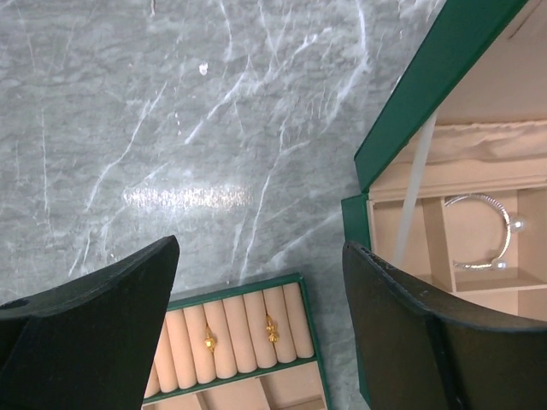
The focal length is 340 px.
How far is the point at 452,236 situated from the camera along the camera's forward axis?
0.975ft

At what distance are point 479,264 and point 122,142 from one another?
336mm

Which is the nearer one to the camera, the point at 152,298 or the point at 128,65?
the point at 152,298

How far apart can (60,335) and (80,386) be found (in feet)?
0.056

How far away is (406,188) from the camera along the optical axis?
0.238 m

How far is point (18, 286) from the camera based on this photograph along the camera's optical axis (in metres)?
0.280

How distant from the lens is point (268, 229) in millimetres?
293

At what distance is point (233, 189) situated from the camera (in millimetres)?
293

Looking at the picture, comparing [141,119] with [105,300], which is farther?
[141,119]

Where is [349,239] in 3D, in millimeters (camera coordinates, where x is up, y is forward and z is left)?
(-27, 282, -65)

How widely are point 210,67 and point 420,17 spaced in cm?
20.2

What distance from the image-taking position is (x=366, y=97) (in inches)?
11.94

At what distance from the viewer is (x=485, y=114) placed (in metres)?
0.185

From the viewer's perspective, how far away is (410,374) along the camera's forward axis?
0.250 feet

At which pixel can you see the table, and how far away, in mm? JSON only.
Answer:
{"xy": [171, 128], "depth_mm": 293}

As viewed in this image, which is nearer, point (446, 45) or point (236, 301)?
point (446, 45)

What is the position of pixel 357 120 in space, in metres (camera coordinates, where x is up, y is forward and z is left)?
(0.079, 0.302, -0.077)

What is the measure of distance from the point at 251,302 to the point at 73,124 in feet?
0.714
